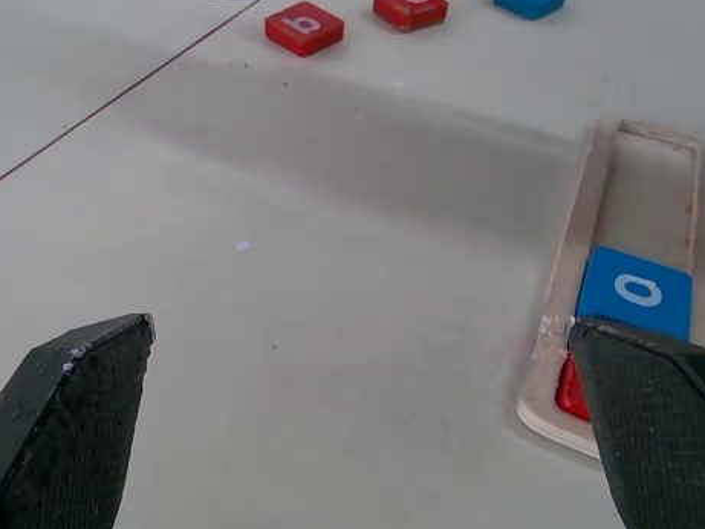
[request] the depth at the point at (279, 58)? Round it. Spell it out.
[reply] twenty-nine centimetres
[request] I need to know: is the point at (57, 156) over 10 centimetres from the camera?
[reply] yep
[request] Distance from camera: which is greater, the point at (318, 170) or the point at (286, 493)?
[reply] the point at (318, 170)
